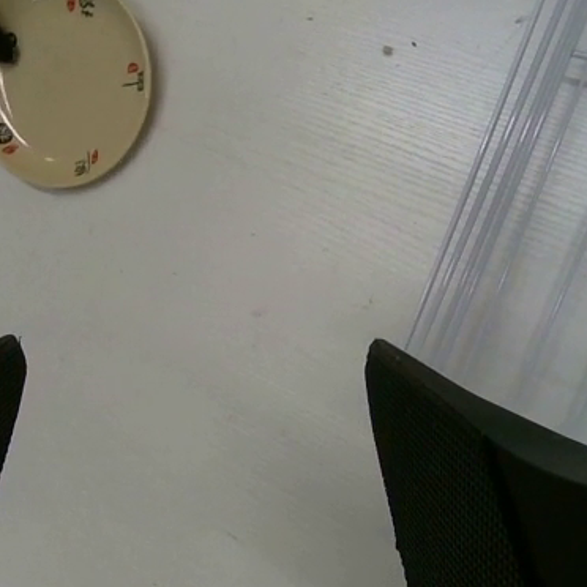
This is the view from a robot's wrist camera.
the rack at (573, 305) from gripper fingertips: 0.269 m
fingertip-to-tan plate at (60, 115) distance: 0.367 m
